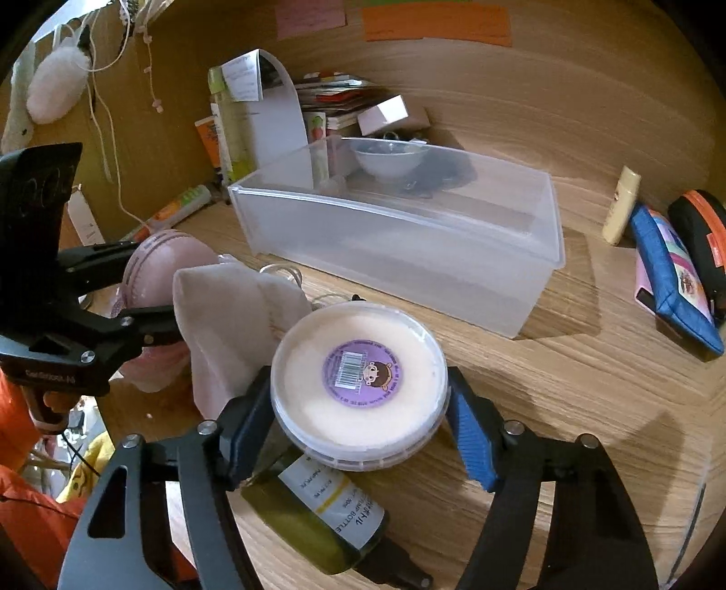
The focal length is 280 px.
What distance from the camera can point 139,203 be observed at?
0.33 m

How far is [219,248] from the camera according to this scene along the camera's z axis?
0.29 meters

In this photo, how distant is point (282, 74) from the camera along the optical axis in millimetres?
244

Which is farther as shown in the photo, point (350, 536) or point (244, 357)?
point (244, 357)

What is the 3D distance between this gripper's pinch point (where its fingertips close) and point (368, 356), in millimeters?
30

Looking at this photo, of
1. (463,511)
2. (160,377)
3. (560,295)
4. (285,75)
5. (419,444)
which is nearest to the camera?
(419,444)

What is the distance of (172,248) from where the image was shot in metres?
0.12

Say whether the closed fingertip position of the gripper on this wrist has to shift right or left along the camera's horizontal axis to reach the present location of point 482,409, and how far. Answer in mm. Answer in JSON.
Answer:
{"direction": "right", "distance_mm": 39}

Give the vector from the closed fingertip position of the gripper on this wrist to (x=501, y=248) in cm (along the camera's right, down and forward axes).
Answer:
(7.2, -6.4, 0.0)

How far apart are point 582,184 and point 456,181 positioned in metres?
0.19

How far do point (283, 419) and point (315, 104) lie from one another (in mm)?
349

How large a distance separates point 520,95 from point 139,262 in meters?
0.41

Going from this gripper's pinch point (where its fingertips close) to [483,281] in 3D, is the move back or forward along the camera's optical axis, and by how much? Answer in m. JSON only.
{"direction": "forward", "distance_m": 0.024}

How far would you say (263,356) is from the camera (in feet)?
0.36

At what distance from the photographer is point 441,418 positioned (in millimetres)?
88

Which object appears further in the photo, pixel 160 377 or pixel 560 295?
pixel 560 295

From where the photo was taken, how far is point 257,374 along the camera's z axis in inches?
4.10

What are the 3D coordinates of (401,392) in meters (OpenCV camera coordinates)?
(0.015, 0.031, 0.092)

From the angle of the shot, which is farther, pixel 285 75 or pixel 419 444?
pixel 285 75

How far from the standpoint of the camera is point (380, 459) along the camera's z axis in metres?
0.08

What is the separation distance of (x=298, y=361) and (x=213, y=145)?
0.47 meters

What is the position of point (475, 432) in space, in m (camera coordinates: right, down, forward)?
(0.036, 0.040, 0.074)

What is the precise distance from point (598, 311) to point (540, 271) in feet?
0.42

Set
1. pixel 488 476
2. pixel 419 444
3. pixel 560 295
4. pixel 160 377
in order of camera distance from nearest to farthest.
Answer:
pixel 488 476
pixel 419 444
pixel 160 377
pixel 560 295

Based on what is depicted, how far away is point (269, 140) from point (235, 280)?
0.35 metres

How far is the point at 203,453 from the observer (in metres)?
0.06

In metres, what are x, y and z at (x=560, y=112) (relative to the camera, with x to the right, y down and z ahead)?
(0.246, -0.231, 0.215)
